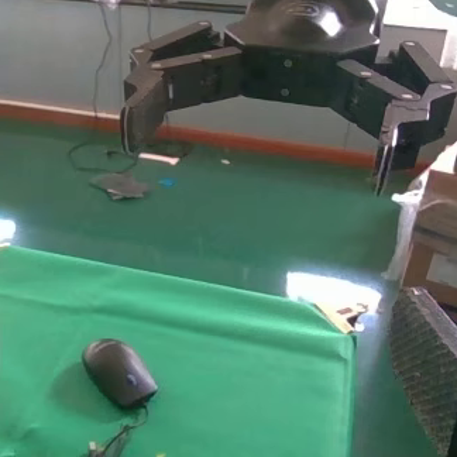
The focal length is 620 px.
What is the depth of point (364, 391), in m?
1.668
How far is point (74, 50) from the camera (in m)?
3.011
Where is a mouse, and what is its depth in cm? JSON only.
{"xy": [116, 367], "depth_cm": 68.4}
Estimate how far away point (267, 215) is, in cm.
244.4
